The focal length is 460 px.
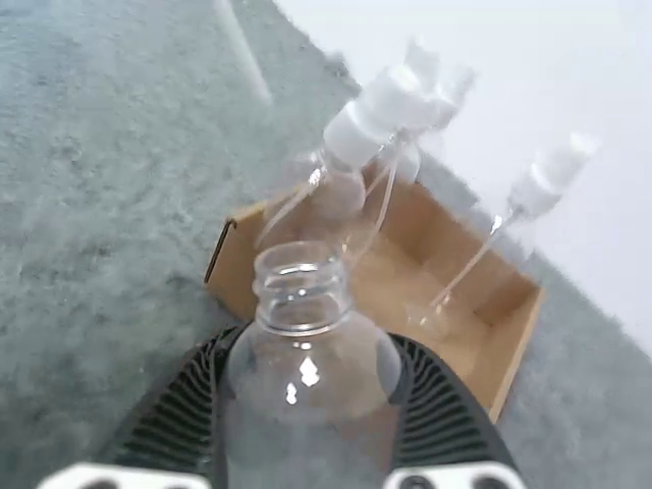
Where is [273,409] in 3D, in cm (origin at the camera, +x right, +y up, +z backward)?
(-1.0, -3.6, -9.9)

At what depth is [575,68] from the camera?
0.381m

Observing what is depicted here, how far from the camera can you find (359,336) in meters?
0.107

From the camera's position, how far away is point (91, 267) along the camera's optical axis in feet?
0.776

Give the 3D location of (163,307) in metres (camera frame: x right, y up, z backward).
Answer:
(-0.081, -0.033, -0.235)

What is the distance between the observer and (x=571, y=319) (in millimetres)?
375

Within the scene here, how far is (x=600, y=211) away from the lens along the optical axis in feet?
1.259

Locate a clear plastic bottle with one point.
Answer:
(303,356)

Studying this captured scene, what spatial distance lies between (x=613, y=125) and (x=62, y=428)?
0.423 m

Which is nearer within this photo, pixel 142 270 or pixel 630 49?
pixel 142 270

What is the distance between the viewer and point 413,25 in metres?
0.453

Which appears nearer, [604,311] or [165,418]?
[165,418]

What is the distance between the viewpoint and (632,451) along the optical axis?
0.989ft

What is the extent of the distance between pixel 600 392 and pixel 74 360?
33.7 centimetres

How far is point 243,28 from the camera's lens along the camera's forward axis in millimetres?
502

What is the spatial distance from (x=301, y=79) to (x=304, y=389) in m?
0.426

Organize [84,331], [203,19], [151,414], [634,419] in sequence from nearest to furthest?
1. [151,414]
2. [84,331]
3. [634,419]
4. [203,19]

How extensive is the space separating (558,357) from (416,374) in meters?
0.283
